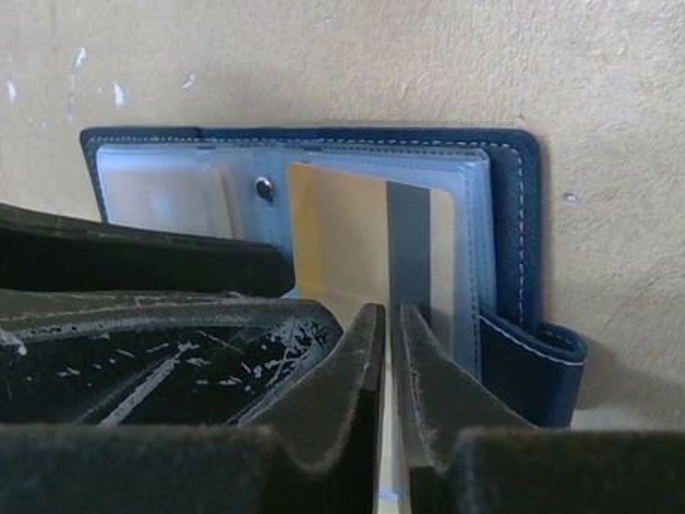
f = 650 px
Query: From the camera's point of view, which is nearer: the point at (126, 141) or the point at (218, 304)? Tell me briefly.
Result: That's the point at (218, 304).
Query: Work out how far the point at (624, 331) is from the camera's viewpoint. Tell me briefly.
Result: The camera is 13.0 cm from the point at (624, 331).
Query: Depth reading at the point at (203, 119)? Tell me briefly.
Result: Close to 19.3 cm.
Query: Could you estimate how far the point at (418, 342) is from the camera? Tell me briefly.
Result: 11.6 cm.
